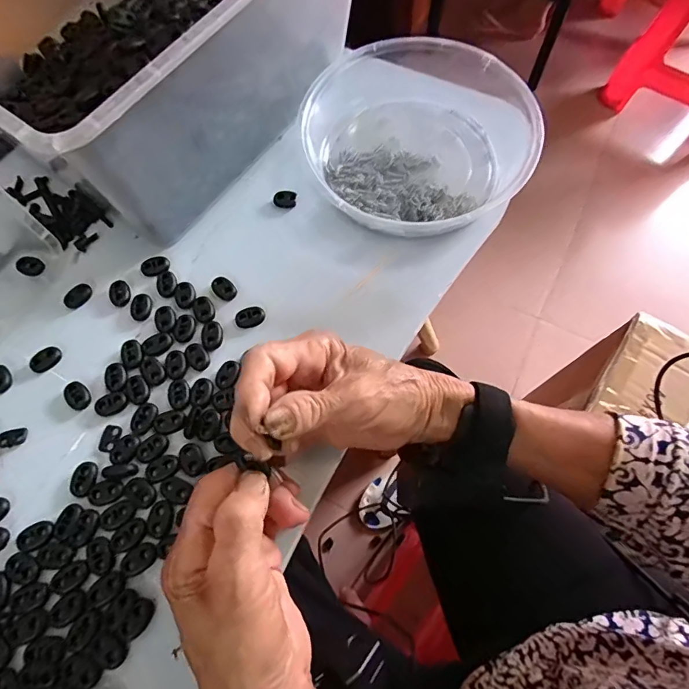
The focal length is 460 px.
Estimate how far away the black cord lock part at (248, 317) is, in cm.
34.1
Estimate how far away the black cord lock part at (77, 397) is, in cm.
32.0
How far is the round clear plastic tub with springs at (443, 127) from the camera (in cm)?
37.3
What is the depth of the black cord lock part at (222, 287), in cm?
35.1
